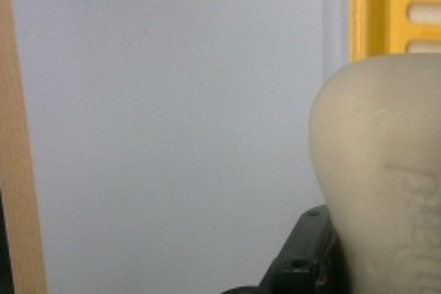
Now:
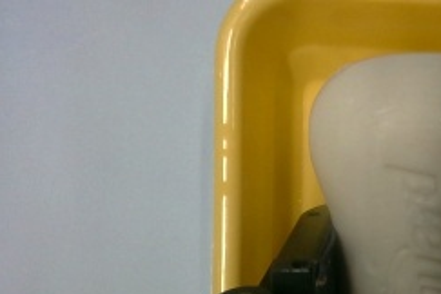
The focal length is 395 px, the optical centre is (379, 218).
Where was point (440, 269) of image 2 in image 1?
moved
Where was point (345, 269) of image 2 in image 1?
on the gripper
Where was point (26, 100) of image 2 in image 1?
out of view
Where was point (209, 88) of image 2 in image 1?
out of view
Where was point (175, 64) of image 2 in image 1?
out of view
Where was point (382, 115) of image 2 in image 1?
moved
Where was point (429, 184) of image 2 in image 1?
moved
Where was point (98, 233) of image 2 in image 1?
out of view
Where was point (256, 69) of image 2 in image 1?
out of view
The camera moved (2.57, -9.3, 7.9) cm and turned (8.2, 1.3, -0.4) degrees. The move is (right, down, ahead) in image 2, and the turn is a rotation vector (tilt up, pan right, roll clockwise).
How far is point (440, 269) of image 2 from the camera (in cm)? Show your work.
Match in image 1: it moved, so can't triangulate
Depth by eye ≈ 7.2 cm
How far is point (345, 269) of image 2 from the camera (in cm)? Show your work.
Match in image 1: it moves with the camera, so can't triangulate
Depth by eye ≈ 7.8 cm
